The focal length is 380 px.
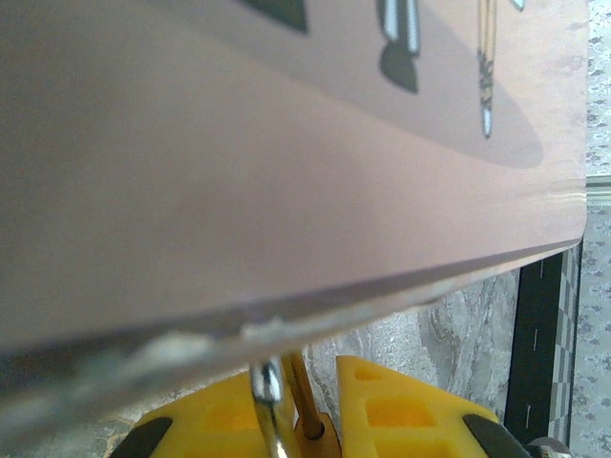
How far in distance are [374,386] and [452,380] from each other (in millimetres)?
244

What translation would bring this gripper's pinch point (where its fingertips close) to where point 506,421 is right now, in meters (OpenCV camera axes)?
(0.209, 0.165, 0.293)

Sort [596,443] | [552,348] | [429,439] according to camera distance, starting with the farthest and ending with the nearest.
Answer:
[596,443] → [552,348] → [429,439]

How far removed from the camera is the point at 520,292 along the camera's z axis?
0.414m

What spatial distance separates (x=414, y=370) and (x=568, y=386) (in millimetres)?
371

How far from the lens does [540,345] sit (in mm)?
389

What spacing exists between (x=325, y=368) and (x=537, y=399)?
1.334ft

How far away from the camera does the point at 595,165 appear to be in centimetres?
62.7

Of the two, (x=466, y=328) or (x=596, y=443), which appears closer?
(x=466, y=328)

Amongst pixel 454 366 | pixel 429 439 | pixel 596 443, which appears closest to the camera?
pixel 429 439

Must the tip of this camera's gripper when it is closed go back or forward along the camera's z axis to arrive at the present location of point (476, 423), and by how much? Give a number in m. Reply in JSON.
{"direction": "back", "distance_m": 0.036}

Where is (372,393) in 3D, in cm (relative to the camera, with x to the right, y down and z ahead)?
(1.3, 3.1, 6.9)

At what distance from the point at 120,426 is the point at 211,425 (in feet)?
0.184

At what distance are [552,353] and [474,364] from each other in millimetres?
132

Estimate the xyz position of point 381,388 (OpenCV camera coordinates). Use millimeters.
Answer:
(15, 30, 70)

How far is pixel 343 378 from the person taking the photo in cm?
7.4

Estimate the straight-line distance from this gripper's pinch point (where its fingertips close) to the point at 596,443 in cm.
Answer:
66.1

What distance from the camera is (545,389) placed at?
37.7cm

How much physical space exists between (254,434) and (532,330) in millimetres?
430

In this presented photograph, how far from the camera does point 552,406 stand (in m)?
0.382

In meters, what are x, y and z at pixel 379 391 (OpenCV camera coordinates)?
(0.014, 0.030, 0.070)

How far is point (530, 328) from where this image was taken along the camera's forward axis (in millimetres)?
399

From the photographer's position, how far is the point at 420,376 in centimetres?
23.8

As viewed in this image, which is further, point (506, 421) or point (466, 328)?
point (506, 421)

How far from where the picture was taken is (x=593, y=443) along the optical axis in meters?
0.532
